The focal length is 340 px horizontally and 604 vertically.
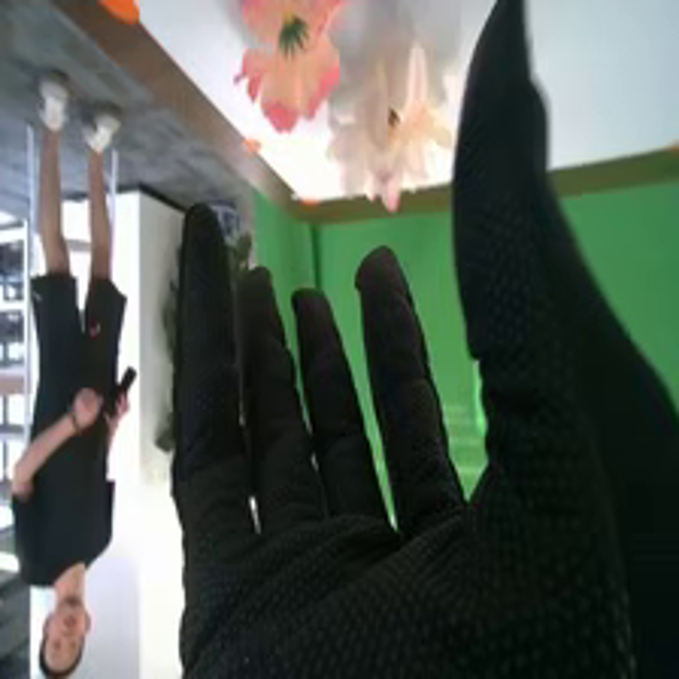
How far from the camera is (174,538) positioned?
2582mm

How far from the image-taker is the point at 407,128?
0.545ft

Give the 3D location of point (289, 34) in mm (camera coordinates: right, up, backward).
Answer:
(-20, 64, -129)

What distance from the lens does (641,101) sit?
8.03 inches

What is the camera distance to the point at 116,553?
97.62 inches

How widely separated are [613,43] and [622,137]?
0.303ft

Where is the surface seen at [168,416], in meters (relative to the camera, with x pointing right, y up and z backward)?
(-1.356, -0.348, -2.648)

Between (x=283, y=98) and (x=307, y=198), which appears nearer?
(x=283, y=98)

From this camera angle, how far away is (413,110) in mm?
162

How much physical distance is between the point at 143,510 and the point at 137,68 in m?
2.752

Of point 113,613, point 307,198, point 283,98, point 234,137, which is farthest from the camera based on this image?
point 113,613

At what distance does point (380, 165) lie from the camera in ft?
0.556

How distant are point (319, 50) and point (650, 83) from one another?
0.627 ft

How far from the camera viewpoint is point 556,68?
17.9 centimetres

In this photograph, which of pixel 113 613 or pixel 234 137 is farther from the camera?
pixel 113 613

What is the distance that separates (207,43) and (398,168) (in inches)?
3.83

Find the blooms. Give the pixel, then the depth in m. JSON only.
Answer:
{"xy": [398, 125], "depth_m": 0.164}

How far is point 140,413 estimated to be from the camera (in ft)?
8.229
